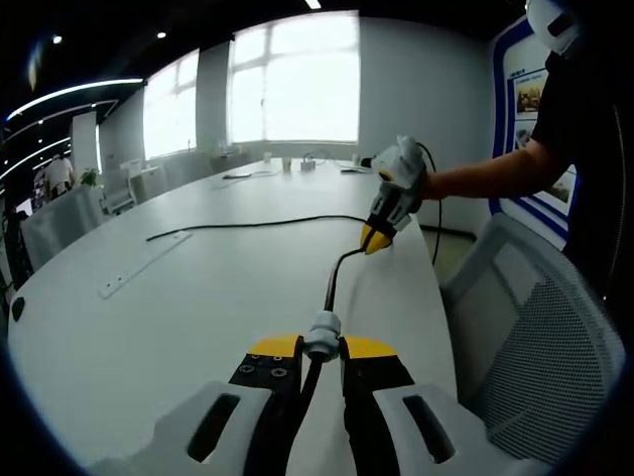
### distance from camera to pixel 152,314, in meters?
0.248

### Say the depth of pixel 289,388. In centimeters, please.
6.2

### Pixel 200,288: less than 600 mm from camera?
yes

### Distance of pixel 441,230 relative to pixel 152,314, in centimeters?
278.9

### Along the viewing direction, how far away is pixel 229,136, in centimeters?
258.5

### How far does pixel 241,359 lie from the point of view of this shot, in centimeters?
20.9

